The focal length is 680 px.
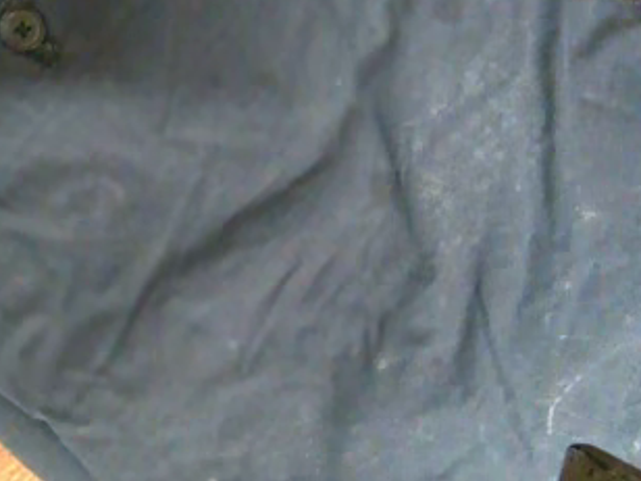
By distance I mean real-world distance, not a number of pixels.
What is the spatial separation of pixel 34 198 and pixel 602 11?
0.220 m

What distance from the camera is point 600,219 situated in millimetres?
271

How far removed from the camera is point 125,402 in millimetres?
238

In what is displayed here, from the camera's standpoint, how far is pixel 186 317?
0.243m

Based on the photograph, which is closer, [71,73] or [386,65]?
[71,73]

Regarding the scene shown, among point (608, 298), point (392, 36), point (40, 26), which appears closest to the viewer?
point (40, 26)

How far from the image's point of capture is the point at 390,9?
25.0 centimetres

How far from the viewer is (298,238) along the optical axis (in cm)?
25.1

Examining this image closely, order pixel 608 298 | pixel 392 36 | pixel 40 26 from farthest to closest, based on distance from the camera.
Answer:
pixel 608 298, pixel 392 36, pixel 40 26

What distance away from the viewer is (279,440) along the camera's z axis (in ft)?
0.827

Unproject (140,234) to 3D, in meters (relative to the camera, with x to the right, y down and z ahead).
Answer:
(-0.066, -0.002, 0.241)

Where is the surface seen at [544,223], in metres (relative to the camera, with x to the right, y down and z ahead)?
(0.082, -0.006, 0.267)

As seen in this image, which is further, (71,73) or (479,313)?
(479,313)

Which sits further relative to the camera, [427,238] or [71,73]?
[427,238]

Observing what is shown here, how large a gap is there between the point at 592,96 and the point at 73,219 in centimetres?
19.7

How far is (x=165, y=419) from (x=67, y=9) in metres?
0.151

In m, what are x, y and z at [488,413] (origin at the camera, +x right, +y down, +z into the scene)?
(0.062, 0.066, 0.266)

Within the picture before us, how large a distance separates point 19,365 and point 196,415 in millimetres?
67

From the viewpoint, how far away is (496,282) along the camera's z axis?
0.263 m

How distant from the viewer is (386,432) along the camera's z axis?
0.259 metres

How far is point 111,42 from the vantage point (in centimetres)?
23.3

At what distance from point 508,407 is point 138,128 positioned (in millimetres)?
173

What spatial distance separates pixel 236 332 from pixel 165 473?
59mm
